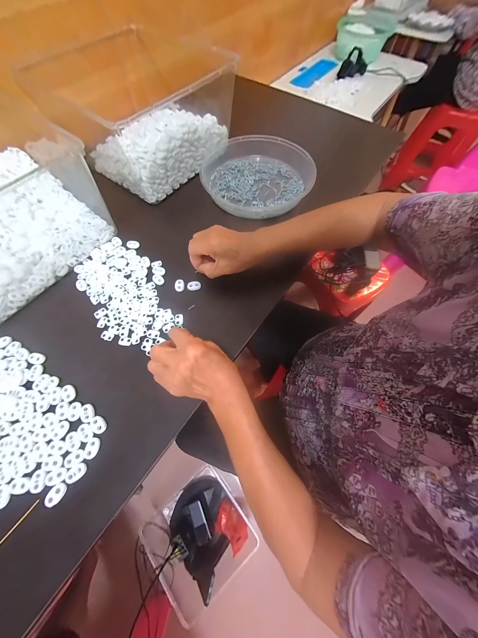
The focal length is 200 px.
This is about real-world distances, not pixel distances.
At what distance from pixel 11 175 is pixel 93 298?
0.988 ft

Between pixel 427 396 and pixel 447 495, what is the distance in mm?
71

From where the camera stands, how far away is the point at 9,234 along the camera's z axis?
1.124 ft

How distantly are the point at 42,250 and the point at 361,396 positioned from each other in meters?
0.55

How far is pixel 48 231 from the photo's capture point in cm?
37.2

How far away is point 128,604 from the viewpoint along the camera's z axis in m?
0.60

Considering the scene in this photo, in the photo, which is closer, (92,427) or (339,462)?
(339,462)

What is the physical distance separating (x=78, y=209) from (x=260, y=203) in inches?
14.26

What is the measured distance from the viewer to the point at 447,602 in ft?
0.42

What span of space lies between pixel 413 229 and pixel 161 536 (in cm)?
122.9

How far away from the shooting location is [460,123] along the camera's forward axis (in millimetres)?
1277

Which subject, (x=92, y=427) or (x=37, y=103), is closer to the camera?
(x=92, y=427)

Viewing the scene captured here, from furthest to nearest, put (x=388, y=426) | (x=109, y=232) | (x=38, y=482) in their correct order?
(x=109, y=232) → (x=38, y=482) → (x=388, y=426)

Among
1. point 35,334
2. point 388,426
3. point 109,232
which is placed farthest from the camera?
point 109,232

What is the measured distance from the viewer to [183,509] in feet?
2.62

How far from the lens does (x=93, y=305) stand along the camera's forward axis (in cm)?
33.2

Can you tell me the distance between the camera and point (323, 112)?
1.983ft

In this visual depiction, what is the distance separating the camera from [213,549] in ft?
2.50

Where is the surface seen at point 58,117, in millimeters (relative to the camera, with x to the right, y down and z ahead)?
(-399, -446, 449)

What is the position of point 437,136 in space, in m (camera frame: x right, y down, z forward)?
(1.380, -1.266, 1.407)

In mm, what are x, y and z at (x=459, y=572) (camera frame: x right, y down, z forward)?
(144, 165, 132)

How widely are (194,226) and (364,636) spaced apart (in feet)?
1.79

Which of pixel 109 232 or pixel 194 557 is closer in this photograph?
pixel 109 232
